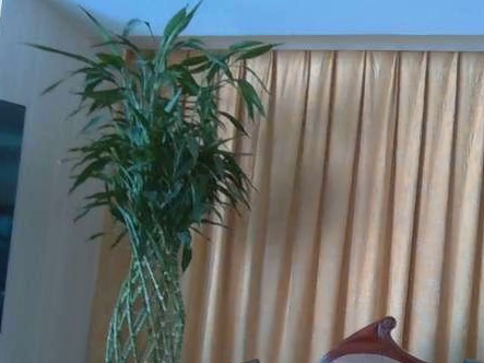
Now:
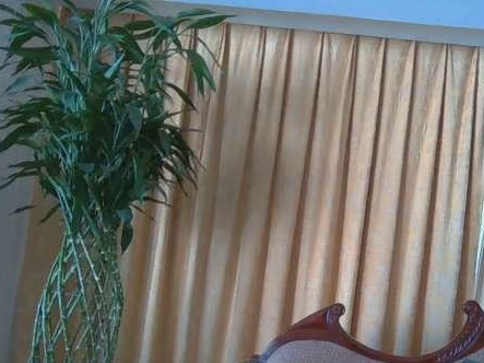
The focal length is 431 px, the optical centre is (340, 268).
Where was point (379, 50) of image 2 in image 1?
[422, 64]
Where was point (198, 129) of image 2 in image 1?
[249, 153]
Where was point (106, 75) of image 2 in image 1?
[166, 110]
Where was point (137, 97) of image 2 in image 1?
[193, 127]
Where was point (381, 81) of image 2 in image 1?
[425, 94]
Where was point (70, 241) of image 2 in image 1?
[137, 263]
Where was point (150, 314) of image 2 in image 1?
[209, 330]
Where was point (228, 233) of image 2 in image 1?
[280, 250]
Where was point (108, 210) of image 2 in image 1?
[170, 233]
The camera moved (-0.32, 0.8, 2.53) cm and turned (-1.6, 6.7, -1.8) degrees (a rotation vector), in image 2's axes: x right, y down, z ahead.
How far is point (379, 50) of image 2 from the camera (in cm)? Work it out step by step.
In image 1: (422, 64)
Lens distortion: small
Without the rotation = (422, 64) rotated by (1.6, -6.7, 1.8) degrees = (378, 54)
Disparity in y = 54 - 50 = 4 px, too small to triangulate
Depth ~ 235.8 cm
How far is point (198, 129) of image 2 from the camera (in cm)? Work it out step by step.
In image 1: (249, 153)
Lens distortion: small
Without the rotation = (249, 153) rotated by (1.6, -6.7, 1.8) degrees = (198, 132)
Disparity in y = 132 - 129 = 3 px, too small to triangulate
Depth ~ 237.8 cm
